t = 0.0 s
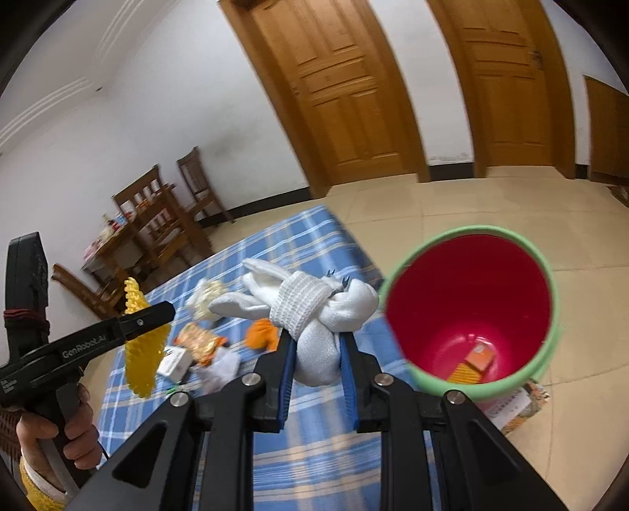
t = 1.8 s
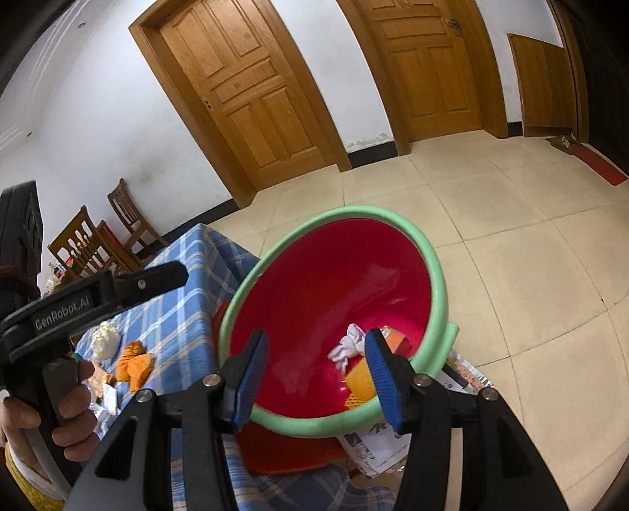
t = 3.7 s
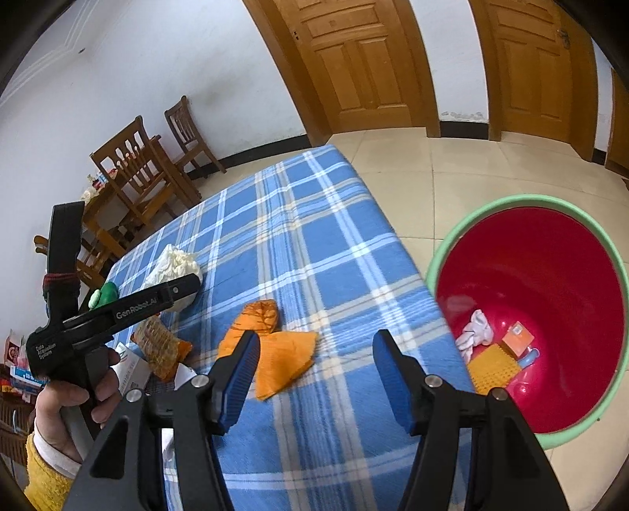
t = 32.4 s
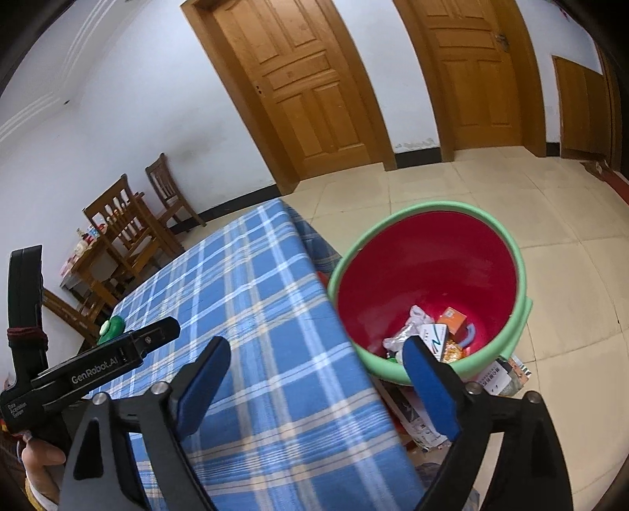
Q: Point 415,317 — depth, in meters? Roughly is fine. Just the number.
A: 0.4
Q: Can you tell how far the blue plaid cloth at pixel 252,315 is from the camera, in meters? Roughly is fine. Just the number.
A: 0.3
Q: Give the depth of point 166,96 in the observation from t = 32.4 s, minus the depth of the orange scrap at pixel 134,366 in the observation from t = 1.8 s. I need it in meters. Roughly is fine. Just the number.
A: 1.2
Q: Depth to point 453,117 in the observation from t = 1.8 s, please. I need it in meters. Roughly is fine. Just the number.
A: 1.4
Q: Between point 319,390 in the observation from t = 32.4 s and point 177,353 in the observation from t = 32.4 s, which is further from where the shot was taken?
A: point 177,353 in the observation from t = 32.4 s
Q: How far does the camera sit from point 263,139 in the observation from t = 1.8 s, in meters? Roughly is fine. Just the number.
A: 1.7
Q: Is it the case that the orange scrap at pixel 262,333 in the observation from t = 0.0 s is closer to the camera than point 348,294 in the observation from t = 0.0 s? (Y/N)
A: N.
